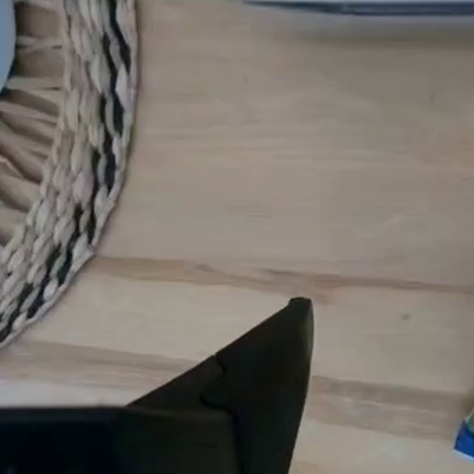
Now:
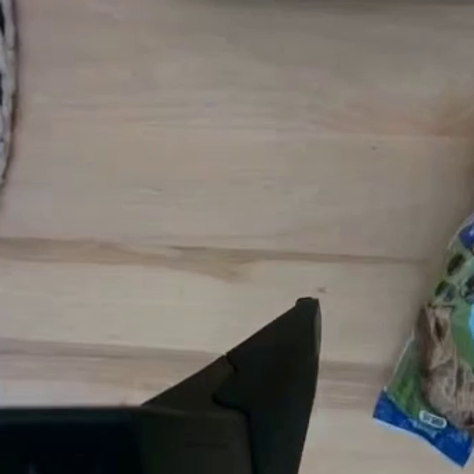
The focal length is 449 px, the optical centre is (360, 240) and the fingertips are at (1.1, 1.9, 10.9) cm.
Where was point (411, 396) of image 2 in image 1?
out of view
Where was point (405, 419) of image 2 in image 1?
out of view
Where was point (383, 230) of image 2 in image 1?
[471, 260]
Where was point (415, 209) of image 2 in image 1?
out of view
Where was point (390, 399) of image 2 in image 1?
[471, 431]
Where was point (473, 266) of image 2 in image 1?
out of view
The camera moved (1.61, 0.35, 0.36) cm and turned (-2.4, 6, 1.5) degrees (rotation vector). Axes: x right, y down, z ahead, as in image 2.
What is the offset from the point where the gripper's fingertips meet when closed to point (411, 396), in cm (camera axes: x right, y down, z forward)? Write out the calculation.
Match in image 1: out of view, so can't triangulate
Estimated depth ≈ 18.2 cm
Right of the camera = (x − centre x) × depth ÷ focal length = (411 − 360) × 18.2 ÷ 449 = 2.1 cm
Down from the camera = (y − centre y) × depth ÷ focal length = (396 − 240) × 18.2 ÷ 449 = 6.3 cm
Offset = (right, down, depth) − fingertips = (2.1, 6.3, 18.2) − (1.1, 1.9, 10.9) = (1.0, 4.4, 7.3) cm
Between the fingers? no
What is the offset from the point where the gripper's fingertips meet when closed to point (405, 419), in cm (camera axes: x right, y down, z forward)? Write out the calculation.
Match in image 1: out of view, so can't triangulate
Estimated depth ≈ 18.3 cm
Right of the camera = (x − centre x) × depth ÷ focal length = (405 − 360) × 18.3 ÷ 449 = 1.8 cm
Down from the camera = (y − centre y) × depth ÷ focal length = (419 − 240) × 18.3 ÷ 449 = 7.3 cm
Offset = (right, down, depth) − fingertips = (1.8, 7.3, 18.3) − (1.1, 1.9, 10.9) = (0.7, 5.4, 7.4) cm
Between the fingers? no
